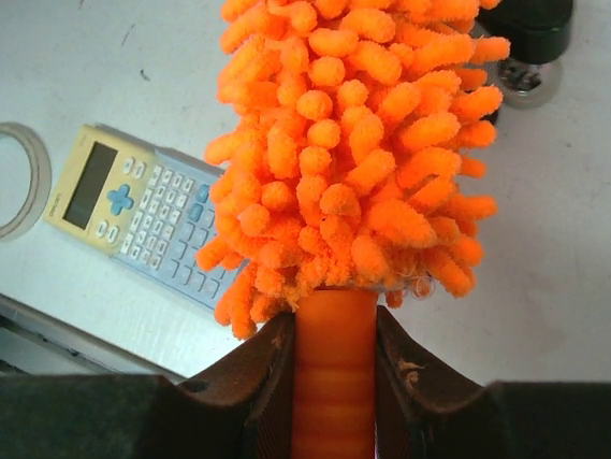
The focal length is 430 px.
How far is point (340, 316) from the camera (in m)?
0.115
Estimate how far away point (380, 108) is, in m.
0.112
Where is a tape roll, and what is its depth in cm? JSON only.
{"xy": [32, 209], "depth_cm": 31.4}
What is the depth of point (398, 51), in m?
0.114
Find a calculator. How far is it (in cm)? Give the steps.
Pixel: (130, 196)
Edge pixels: (127, 265), (182, 154)
Apparent size = √((182 − 127)² + (265 − 154)²) = 124 px
Real size ≈ 8.2 cm
Depth = focal length × real size / apparent size = 430 × 8.2 / 124 = 28.4 cm
